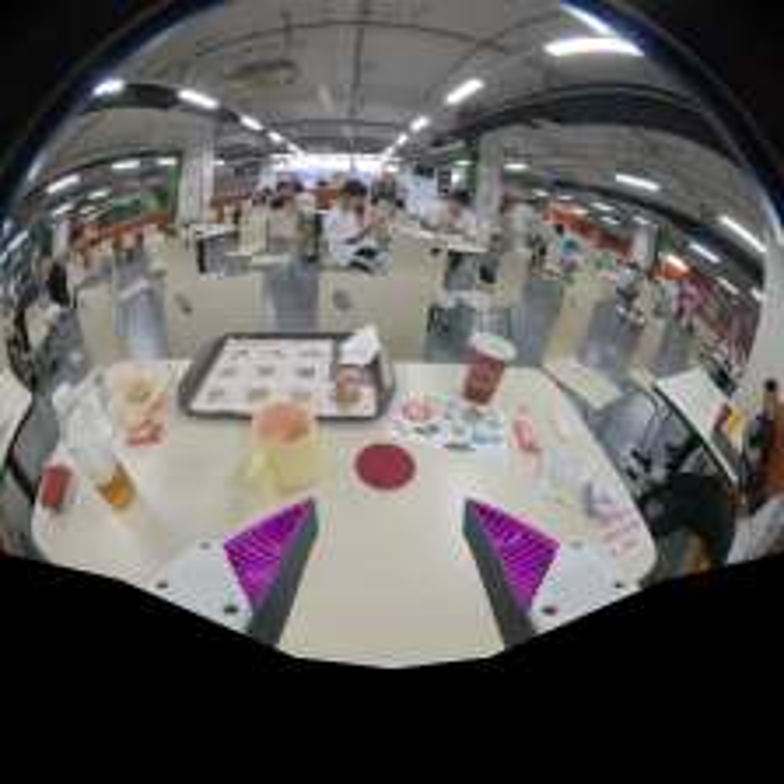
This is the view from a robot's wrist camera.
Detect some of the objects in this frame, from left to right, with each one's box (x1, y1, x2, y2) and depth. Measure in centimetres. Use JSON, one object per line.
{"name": "red sauce packet", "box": [126, 420, 161, 444], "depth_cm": 41.0}
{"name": "beige chair", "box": [144, 234, 168, 276], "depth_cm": 237.1}
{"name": "beige chair", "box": [164, 273, 270, 360], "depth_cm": 77.4}
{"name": "brown serving tray", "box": [178, 332, 396, 420], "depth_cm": 59.8}
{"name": "yellow mug", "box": [245, 402, 322, 490], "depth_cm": 44.9}
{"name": "beige chair", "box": [318, 273, 427, 360], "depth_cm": 87.3}
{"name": "white crumpled napkin", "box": [340, 326, 382, 368], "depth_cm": 67.3}
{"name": "dark red round coaster", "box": [357, 444, 416, 490], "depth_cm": 45.2}
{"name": "beige chair", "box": [455, 252, 532, 340], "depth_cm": 196.1}
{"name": "red paper cup", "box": [462, 332, 514, 406], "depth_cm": 53.9}
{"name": "red sauce packet", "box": [514, 420, 542, 455], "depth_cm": 53.3}
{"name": "beige chair", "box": [542, 273, 620, 416], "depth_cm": 152.6}
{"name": "beige chair", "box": [623, 318, 665, 448], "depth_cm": 159.0}

